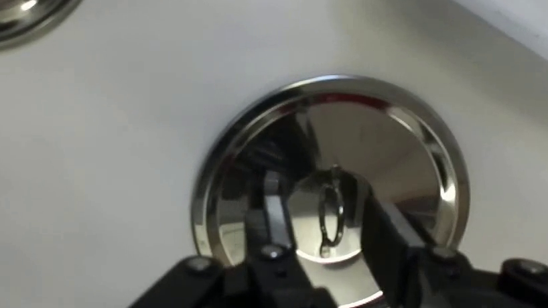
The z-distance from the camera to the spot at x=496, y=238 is 7.6 inches.
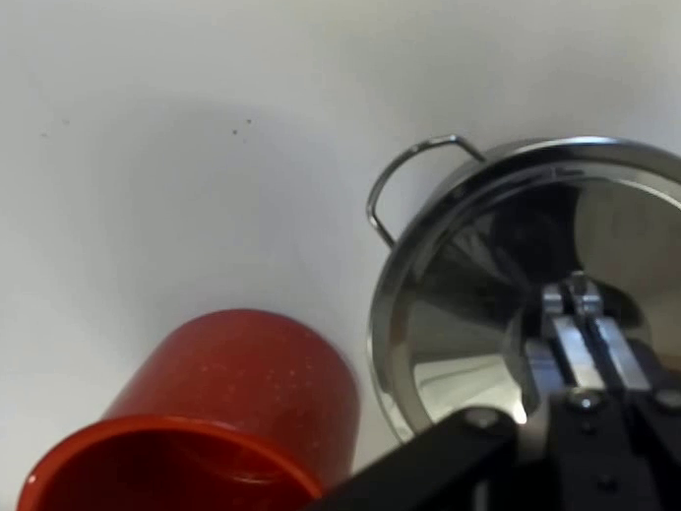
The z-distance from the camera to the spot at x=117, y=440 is 9.7 inches.
